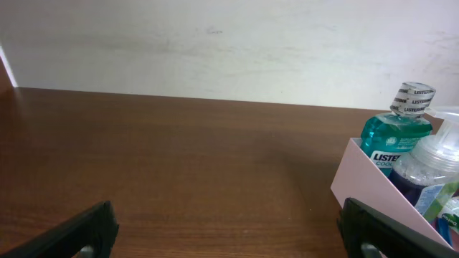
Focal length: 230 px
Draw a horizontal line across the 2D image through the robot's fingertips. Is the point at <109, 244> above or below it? Below
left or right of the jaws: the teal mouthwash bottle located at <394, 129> Right
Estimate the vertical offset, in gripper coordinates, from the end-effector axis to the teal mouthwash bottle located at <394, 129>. Down: 4.6 cm
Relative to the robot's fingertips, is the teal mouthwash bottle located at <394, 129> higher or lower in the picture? Higher
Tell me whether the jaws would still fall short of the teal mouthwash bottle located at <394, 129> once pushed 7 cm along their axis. Yes
